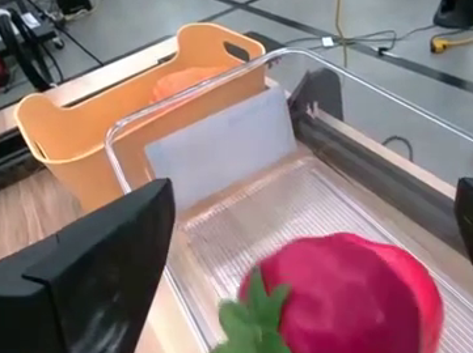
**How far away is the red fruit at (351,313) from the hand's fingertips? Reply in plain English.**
Distance is 4.8 centimeters.

